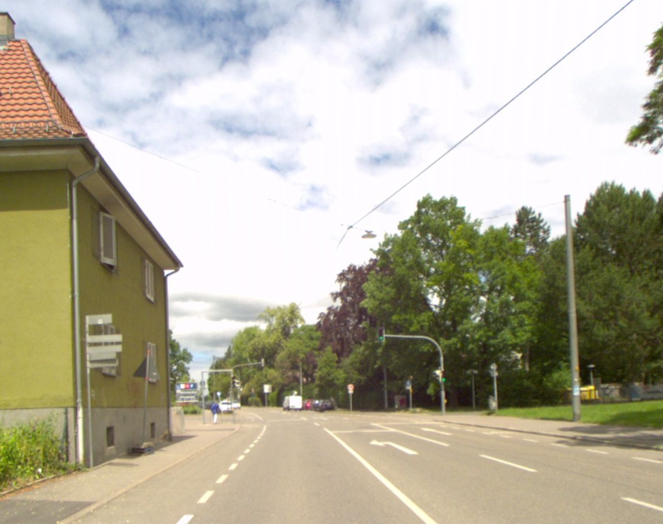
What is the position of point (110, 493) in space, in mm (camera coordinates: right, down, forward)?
(-4041, 4108, 9100)

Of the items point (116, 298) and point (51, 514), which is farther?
point (116, 298)

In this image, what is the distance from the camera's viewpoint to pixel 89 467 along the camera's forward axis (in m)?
11.4

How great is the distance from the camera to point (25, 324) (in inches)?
447

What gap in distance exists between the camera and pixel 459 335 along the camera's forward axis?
173ft

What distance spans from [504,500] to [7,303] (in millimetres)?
10499

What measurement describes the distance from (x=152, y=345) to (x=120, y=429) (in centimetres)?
450

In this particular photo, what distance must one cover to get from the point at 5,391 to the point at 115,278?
4.57 meters

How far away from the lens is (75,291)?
11.7 meters

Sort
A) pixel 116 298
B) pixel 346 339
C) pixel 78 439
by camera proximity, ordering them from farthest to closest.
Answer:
pixel 346 339 > pixel 116 298 > pixel 78 439

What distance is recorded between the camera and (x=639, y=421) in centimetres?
2176

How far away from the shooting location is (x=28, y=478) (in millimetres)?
9134

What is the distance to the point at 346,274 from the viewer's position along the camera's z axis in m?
79.5

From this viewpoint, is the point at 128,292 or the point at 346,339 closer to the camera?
the point at 128,292

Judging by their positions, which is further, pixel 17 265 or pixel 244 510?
pixel 17 265

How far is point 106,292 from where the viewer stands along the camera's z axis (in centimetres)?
1403

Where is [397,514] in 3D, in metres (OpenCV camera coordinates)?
(0.92, 3.43, 7.12)

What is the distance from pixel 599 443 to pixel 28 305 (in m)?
16.0

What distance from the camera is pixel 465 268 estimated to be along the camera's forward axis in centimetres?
4673

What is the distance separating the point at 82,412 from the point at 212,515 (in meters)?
5.48

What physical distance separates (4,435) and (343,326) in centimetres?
6290

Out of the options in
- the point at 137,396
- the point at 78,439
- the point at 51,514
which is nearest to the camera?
the point at 51,514

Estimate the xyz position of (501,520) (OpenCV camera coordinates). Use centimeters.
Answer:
(216, 325, 663)
